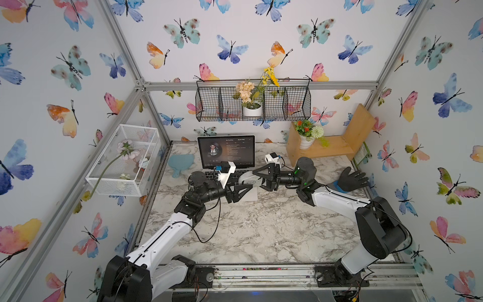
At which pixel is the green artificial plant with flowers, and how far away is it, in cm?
(306, 128), 97.6 cm
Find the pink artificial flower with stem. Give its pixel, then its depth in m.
(125, 150), 0.724 m
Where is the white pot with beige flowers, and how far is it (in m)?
(251, 96), 0.849 m
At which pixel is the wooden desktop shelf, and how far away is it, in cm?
(320, 148), 109.4 cm
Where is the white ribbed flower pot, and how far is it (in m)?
(304, 145), 1.055 m
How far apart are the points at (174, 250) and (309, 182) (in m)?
0.641
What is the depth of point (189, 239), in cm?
84.9
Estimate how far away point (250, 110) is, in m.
0.925
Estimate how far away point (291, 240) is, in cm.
84.7
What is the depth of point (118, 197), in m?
0.827
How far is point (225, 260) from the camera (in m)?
0.798
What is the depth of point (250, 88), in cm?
83.8
